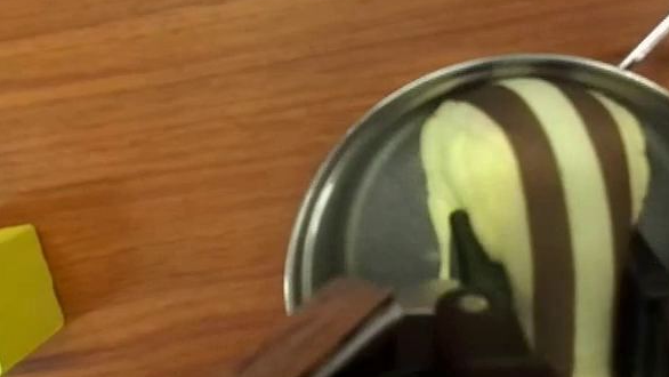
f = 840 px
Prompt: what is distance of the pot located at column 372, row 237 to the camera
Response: Depth: 20.0 centimeters.

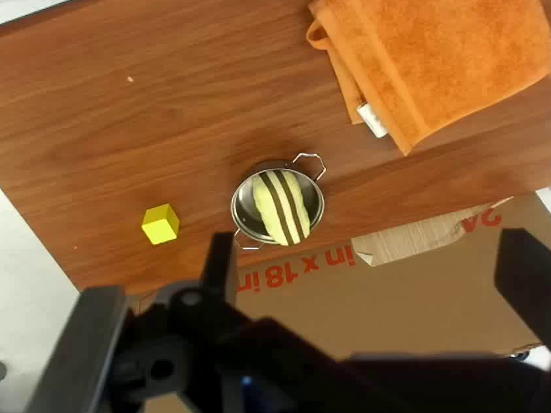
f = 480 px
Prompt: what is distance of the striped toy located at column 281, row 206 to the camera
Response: Depth: 48.6 centimeters.

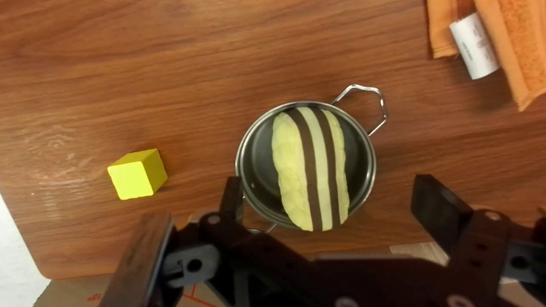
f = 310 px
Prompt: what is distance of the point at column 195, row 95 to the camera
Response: Depth: 25.1 centimeters.

